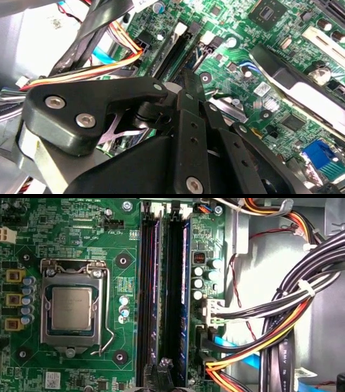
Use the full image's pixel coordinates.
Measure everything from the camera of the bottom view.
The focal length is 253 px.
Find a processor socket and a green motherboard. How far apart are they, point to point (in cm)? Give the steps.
Processor socket: at (73, 305), depth ≈ 19.0 cm
Green motherboard: at (66, 229), depth ≈ 19.6 cm
Offset in the image plane ≈ 5.9 cm
Depth offset = 19.6 - 19.0 = 0.6 cm
Total distance = sqrt(offset in the image plane^2 + depth offset^2) = sqrt(5.9^2 + 0.6^2) = 5.9 cm
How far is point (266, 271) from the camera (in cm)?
21.7
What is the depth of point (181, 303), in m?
0.18
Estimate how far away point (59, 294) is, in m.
0.19
